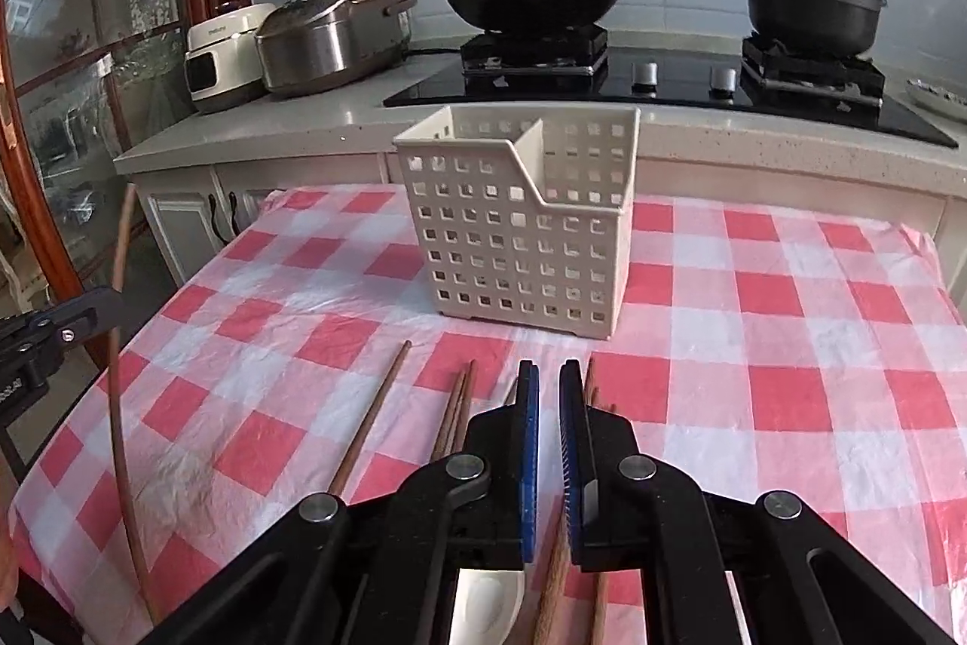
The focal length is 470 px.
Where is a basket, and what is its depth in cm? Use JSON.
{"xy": [521, 195], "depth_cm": 28.4}
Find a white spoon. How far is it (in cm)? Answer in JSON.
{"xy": [488, 603], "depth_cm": 17.9}
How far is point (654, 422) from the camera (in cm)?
26.8
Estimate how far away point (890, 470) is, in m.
0.207
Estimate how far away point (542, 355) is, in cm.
32.2
